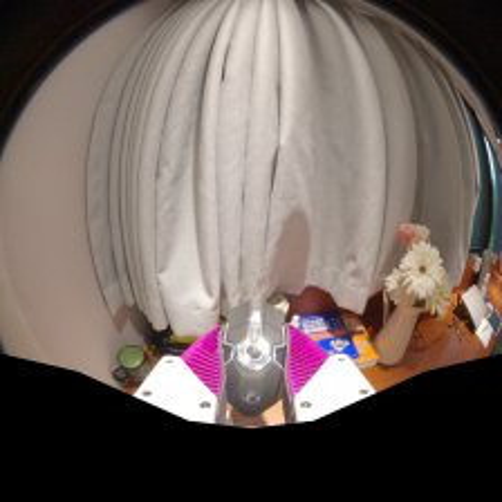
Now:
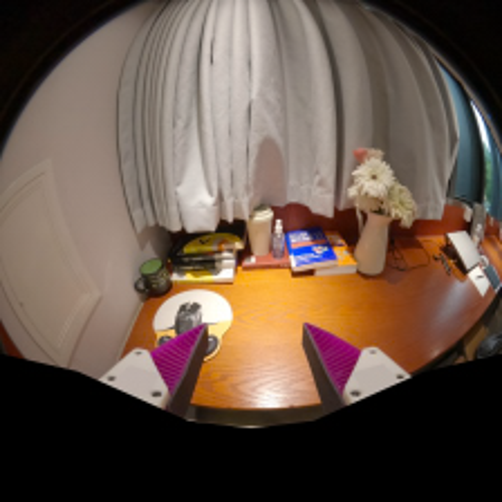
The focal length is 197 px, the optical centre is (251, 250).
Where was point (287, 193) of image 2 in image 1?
[306, 276]
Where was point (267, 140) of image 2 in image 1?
[296, 213]
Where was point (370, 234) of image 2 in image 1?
[399, 325]
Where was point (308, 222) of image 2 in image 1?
[324, 305]
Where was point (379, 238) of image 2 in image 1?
[407, 329]
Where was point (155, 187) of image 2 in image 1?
[132, 262]
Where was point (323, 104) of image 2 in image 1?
[375, 163]
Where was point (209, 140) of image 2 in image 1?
[210, 209]
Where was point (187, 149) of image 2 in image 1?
[175, 217]
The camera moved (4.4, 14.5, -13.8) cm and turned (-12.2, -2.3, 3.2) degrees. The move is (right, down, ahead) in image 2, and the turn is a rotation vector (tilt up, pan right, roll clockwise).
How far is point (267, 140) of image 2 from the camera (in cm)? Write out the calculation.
Same point in image 1: (296, 213)
Lens distortion: too large to triangulate
Depth by eye ≈ 45.2 cm
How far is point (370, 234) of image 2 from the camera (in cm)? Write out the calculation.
Same point in image 1: (399, 325)
Lens distortion: too large to triangulate
Depth by eye ≈ 53.0 cm
